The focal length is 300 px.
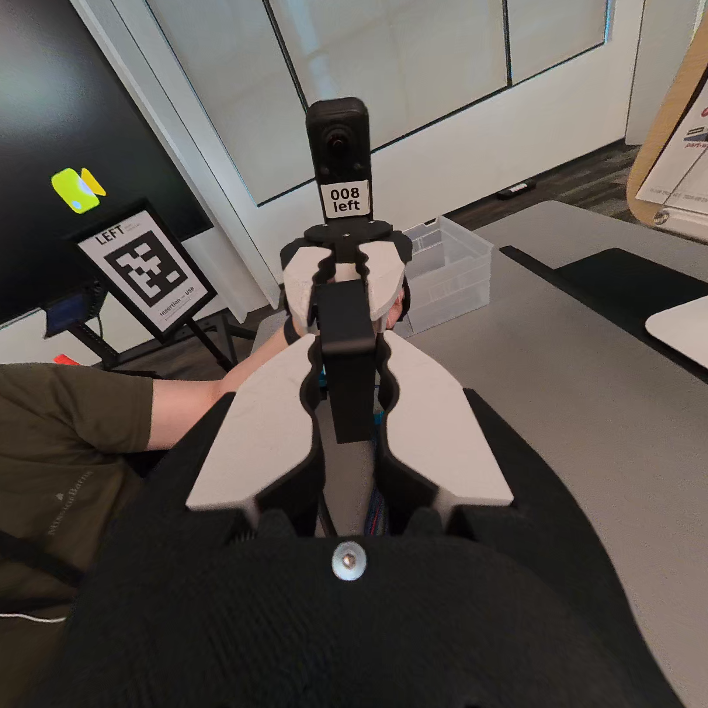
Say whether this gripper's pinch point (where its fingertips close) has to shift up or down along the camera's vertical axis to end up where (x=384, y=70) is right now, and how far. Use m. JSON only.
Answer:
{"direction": "up", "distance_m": 2.111}

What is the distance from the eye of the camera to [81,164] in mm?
1133

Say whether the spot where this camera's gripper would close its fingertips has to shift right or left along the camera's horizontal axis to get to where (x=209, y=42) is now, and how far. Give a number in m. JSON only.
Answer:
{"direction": "left", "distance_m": 0.992}

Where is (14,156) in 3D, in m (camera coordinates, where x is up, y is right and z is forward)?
(0.731, -1.255, 1.098)

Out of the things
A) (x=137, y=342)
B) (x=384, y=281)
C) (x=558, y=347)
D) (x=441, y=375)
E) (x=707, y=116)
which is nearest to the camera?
(x=441, y=375)

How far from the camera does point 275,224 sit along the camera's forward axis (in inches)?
106.12

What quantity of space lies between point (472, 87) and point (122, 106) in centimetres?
247.1

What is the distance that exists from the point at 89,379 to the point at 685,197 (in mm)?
662

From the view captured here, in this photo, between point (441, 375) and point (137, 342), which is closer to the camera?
point (441, 375)

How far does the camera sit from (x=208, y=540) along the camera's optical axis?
0.186 ft

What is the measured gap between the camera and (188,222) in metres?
1.277

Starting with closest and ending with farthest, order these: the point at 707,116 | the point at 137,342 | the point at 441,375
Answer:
the point at 441,375, the point at 707,116, the point at 137,342

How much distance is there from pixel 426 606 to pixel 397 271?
15.8 cm

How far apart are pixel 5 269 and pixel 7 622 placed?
5.630 ft

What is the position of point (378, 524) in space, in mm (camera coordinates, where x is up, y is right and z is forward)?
(-172, 25, 299)

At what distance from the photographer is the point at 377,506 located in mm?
308

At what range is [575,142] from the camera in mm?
2550

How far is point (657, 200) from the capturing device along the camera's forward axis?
0.276 meters

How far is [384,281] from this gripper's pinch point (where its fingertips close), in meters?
0.043

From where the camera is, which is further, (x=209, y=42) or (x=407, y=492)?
(x=209, y=42)

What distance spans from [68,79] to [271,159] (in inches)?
64.49

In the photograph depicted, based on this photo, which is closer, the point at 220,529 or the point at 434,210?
the point at 220,529

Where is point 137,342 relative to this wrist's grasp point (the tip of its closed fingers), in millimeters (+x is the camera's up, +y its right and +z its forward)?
(113, -2310, 3030)

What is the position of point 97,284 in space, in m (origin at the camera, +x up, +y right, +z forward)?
(0.343, -1.260, 1.459)

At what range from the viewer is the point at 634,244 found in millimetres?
463

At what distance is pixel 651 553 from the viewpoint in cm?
21.5

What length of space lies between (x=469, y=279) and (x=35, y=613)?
630 mm
